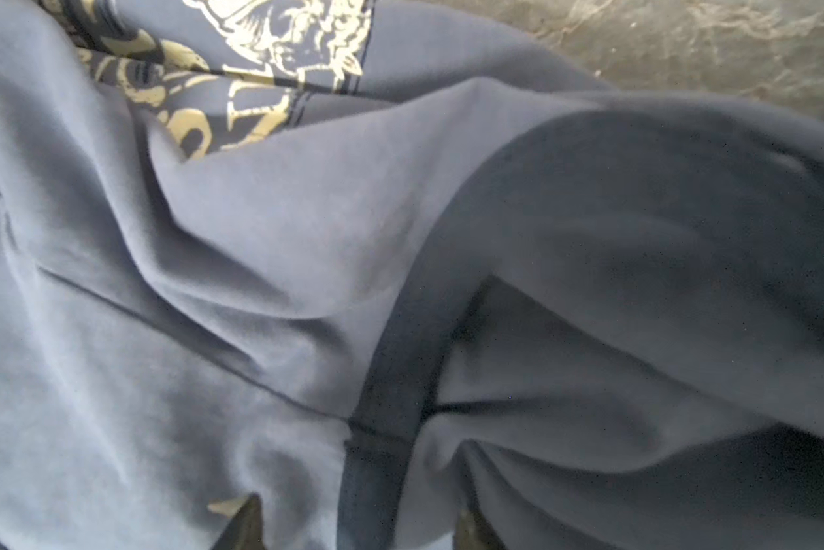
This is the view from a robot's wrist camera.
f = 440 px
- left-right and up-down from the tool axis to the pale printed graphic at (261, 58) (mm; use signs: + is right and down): [-28, -82]
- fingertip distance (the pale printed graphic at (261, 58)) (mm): 120
